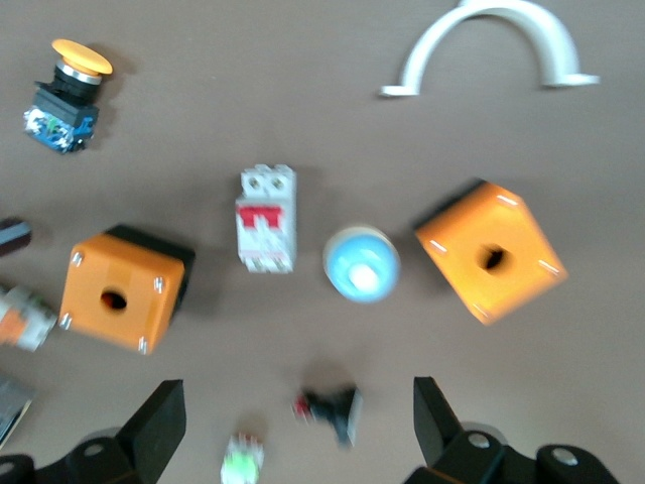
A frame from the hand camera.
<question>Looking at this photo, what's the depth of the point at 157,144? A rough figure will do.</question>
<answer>I'd estimate 330 mm.</answer>
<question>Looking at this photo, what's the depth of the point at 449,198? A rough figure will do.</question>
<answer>I'd estimate 338 mm.</answer>
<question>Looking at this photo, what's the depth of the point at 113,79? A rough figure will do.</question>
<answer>I'd estimate 314 mm.</answer>
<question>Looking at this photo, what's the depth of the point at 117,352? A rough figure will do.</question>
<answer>I'd estimate 401 mm.</answer>
